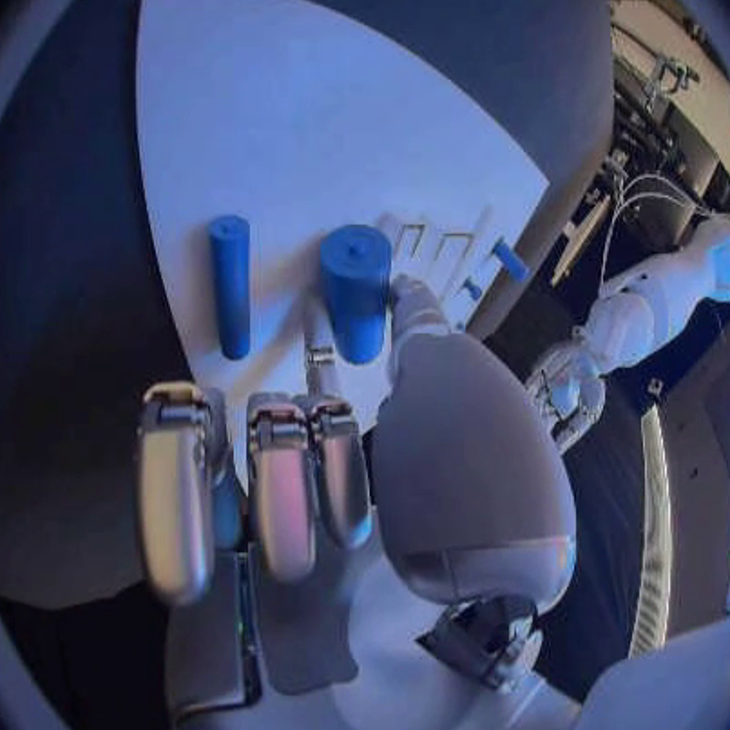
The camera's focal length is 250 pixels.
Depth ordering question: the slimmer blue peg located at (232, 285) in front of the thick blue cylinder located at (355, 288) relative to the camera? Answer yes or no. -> yes
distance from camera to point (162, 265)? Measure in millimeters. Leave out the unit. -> 66
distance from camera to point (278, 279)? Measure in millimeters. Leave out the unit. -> 107
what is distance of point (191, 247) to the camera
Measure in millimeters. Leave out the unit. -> 71
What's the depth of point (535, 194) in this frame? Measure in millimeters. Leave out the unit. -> 224
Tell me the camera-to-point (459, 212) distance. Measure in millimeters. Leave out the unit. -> 159
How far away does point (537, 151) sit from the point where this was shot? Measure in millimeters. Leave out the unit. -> 167
